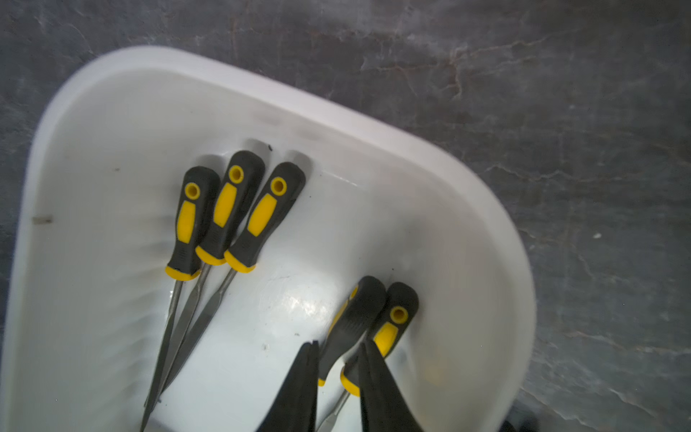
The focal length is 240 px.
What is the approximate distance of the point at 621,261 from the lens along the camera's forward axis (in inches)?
4.50

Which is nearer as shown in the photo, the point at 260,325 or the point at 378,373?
the point at 378,373

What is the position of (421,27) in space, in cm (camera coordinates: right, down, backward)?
(4.0, -8.4, -11.7)

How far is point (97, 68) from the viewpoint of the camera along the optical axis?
2.85 inches

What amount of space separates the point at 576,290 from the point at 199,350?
0.214 metres

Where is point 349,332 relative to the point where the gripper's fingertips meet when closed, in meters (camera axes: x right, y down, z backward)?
(0.005, 0.004, -0.024)

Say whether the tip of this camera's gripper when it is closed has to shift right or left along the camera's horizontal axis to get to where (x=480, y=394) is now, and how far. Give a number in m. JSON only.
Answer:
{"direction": "right", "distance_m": 0.041}

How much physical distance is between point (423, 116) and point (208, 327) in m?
0.169

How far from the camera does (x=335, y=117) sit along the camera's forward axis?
0.064 metres

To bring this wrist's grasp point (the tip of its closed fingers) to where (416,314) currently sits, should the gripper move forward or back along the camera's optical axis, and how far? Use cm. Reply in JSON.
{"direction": "forward", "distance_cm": 3.4}

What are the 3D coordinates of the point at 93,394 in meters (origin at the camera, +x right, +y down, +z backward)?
(-0.121, 0.083, -0.119)

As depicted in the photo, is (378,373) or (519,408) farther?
(519,408)

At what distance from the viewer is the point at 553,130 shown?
0.113 metres

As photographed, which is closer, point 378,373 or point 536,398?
point 378,373

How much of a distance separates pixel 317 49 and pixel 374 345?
132mm

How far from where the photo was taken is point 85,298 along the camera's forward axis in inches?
4.05

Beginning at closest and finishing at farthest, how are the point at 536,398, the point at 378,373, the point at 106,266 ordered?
the point at 378,373 < the point at 106,266 < the point at 536,398

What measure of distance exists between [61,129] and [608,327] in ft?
0.783

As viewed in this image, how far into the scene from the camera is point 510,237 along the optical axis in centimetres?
6.1

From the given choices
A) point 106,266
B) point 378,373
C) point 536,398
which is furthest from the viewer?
point 536,398

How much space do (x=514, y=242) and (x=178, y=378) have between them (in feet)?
0.661

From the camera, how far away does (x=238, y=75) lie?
0.218 feet

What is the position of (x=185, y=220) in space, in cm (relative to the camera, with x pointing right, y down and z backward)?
(-8.1, 0.3, -12.8)

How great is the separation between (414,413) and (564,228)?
0.355 feet

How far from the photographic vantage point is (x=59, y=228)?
0.286 feet

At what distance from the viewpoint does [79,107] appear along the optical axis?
7.7cm

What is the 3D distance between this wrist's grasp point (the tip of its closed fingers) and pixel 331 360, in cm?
3.7
